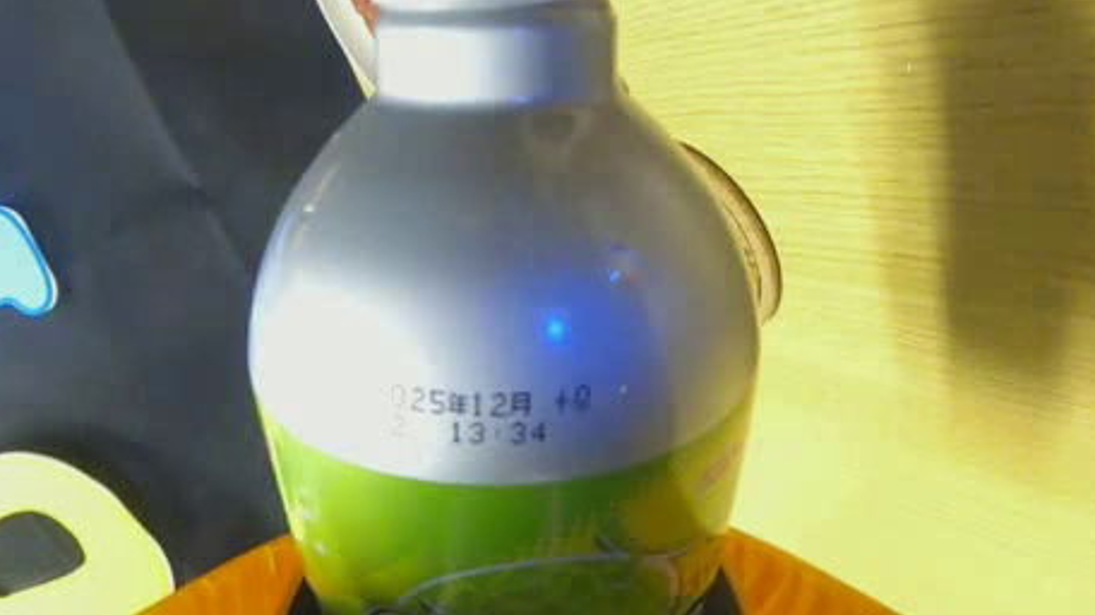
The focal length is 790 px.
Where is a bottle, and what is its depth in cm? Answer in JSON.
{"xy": [500, 308], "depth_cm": 7.7}
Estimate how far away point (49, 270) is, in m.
0.651
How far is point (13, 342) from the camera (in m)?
0.642
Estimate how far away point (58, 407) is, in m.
0.661
